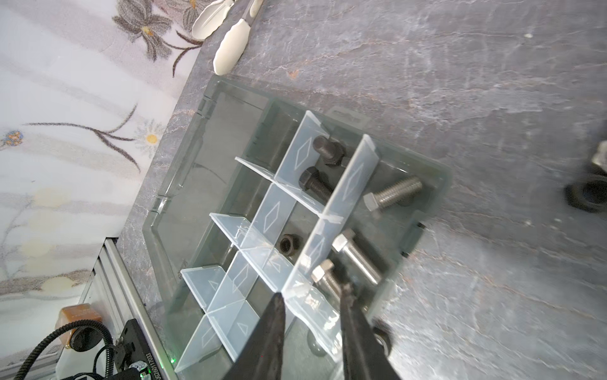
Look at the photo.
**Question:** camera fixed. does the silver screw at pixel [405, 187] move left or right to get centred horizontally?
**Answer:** Left.

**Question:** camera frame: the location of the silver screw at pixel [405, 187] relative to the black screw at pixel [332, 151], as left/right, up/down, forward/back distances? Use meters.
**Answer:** 0.061 m to the right / 0.035 m down / 0.034 m back.

